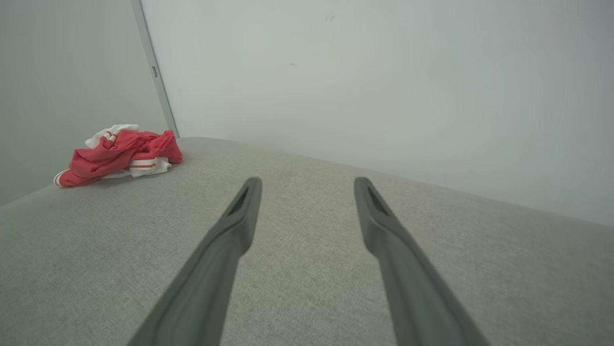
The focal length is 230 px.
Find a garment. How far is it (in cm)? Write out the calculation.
Location: (131, 153)
Edge pixels: (112, 126), (119, 177)
Span in pixels = √((119 − 112)² + (177 − 126)²) = 51 px
True span ≈ 8.7 cm
Depth = focal length × true span ÷ span in pixels = 230 × 8.7 ÷ 51 = 39.2 cm
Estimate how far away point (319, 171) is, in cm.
39.6
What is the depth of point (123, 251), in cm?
24.3
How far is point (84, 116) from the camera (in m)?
0.720
